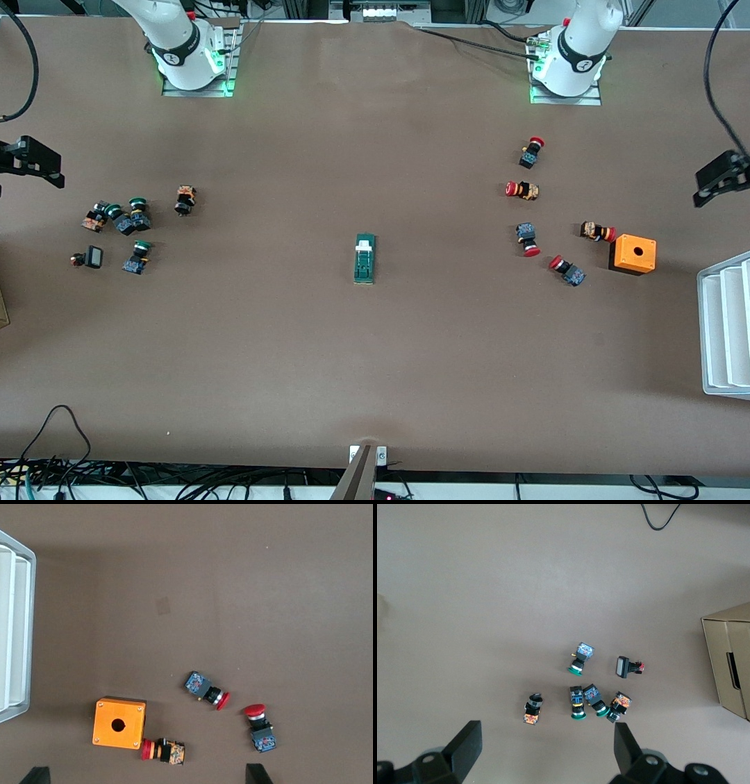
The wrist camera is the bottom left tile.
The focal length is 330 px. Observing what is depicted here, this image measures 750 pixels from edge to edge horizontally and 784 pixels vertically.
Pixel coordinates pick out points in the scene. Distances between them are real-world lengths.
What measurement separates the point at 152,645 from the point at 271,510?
322mm

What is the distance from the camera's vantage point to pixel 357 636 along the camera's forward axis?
23.97 inches

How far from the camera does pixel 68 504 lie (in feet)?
1.921

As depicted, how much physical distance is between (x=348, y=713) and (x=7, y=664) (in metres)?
0.589

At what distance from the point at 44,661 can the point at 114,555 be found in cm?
22.8

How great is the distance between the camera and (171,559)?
0.594 meters

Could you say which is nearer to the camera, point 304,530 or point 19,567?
point 19,567

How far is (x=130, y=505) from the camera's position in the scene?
1.937ft

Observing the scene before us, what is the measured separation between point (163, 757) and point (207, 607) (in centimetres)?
27.4

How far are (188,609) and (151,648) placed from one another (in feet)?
0.316

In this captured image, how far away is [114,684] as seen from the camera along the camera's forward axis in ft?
1.934

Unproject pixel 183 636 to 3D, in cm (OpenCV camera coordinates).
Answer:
(-0.5, -1.3, 59.5)

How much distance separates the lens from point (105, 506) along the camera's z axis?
1.931ft

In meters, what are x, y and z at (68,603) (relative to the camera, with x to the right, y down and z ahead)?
(-0.212, -0.073, 0.586)

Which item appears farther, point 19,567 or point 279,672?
point 279,672

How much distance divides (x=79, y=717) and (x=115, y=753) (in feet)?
0.301

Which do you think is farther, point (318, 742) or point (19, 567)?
point (318, 742)

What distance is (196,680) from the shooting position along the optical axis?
1.870ft

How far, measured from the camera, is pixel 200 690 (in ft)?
1.870

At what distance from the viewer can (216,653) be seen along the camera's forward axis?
1.961 ft

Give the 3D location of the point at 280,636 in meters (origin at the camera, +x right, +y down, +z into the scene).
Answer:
(0.168, -0.013, 0.603)
